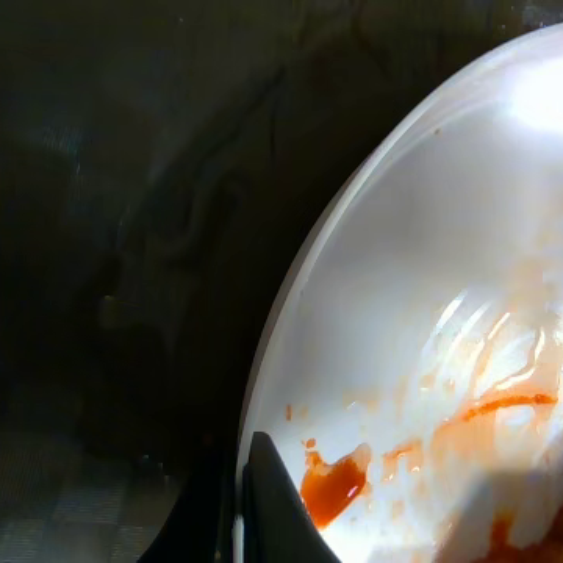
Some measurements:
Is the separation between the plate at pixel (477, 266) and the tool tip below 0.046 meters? no
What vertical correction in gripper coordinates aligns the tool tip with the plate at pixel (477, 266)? 0.025 meters up
